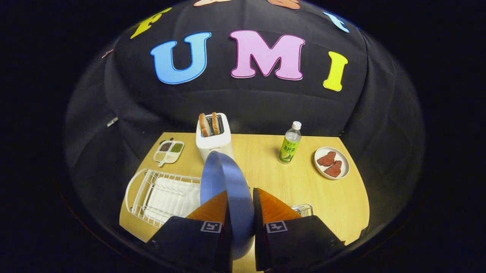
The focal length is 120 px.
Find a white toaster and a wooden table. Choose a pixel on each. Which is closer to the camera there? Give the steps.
White toaster: pixel (213, 138), depth ≈ 38.8 cm
Wooden table: pixel (273, 182), depth ≈ 43.1 cm
Comparison: 38.8 < 43.1
Answer: white toaster
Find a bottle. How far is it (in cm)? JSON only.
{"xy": [290, 144], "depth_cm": 41.6}
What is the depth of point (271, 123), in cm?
70.1
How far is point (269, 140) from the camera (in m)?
0.611
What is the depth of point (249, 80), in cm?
50.8
